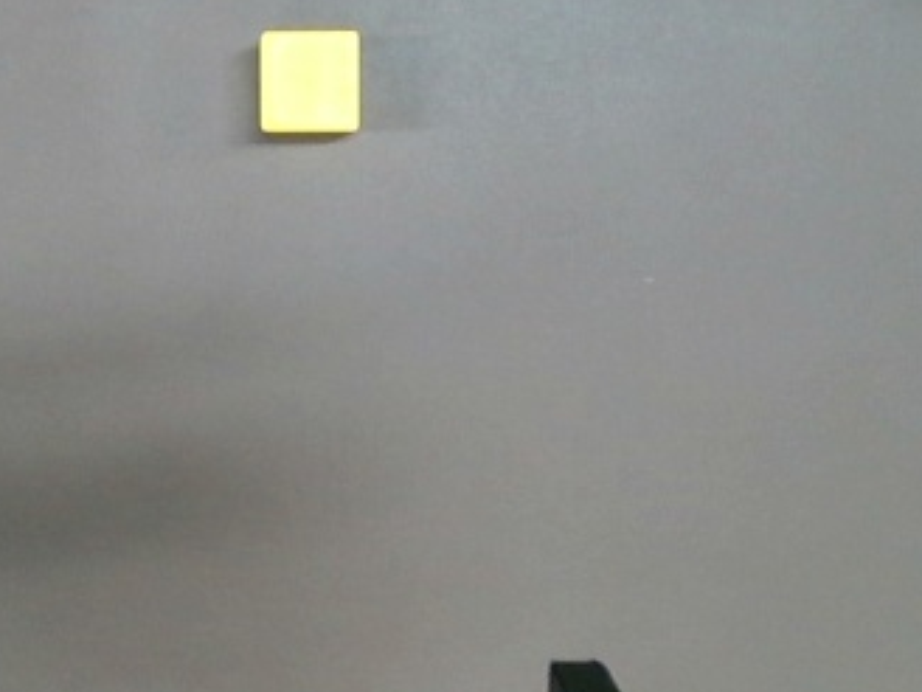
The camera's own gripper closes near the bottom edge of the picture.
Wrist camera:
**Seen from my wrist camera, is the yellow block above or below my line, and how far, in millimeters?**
up: 124

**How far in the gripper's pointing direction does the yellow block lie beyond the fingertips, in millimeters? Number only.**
409

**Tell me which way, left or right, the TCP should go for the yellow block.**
right

